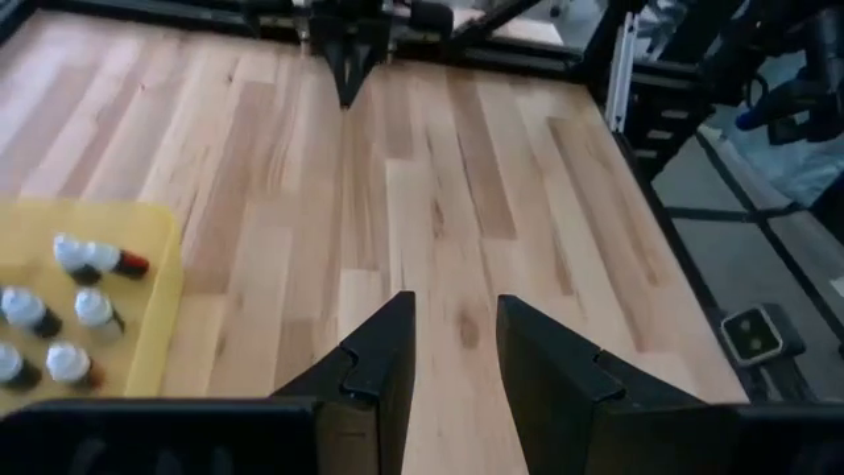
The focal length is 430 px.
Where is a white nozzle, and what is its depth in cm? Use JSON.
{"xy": [69, 360], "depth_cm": 25.2}
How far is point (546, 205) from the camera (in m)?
0.47
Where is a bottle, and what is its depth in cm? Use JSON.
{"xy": [28, 312], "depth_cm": 26.6}
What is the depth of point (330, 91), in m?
0.52
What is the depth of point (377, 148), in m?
0.47
